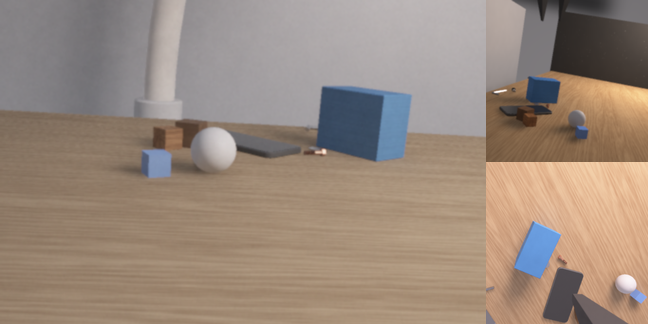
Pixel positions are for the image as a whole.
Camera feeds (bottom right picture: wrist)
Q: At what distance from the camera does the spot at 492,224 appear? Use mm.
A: 394 millimeters.
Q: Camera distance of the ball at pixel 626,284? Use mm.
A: 454 millimeters.
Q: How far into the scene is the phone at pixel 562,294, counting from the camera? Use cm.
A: 46.0 centimeters.
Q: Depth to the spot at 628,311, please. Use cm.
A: 52.5 centimeters.
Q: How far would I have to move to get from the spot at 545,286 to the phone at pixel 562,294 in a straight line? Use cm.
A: 5.0 centimeters.
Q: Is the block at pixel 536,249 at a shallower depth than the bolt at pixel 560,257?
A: Yes.
